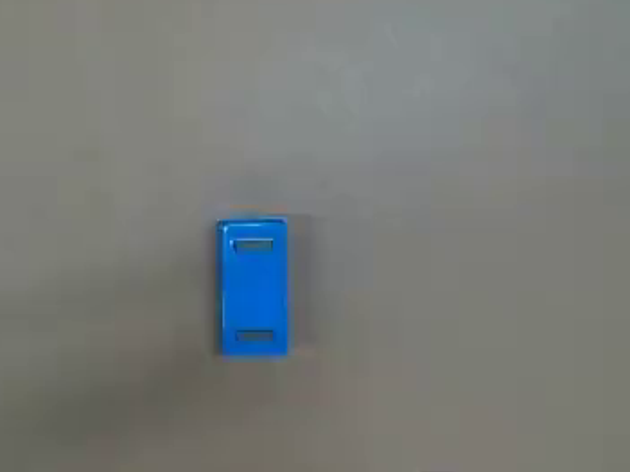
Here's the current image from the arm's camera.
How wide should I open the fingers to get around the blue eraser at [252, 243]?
2.1 inches.
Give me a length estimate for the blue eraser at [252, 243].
4.2 inches.
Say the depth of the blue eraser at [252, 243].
21.2 inches.
